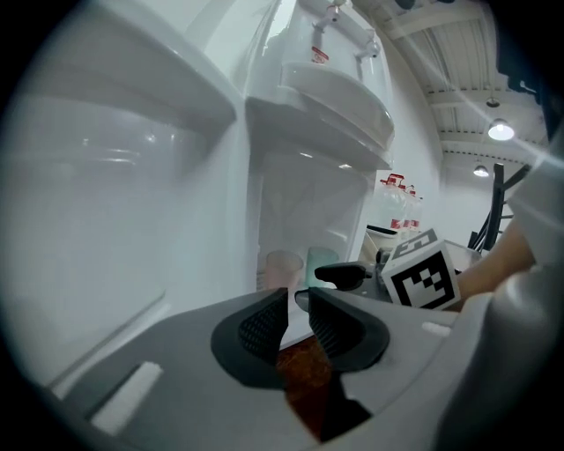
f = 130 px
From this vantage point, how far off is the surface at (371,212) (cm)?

roughly 80.6 cm

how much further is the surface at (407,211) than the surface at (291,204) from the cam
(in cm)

roughly 34.8 cm

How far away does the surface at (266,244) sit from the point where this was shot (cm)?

roughly 37.1 cm

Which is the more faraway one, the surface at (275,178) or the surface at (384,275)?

the surface at (275,178)

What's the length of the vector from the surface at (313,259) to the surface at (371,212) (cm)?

roughly 72.9 cm

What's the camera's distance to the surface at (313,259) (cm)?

roughly 32.0 cm

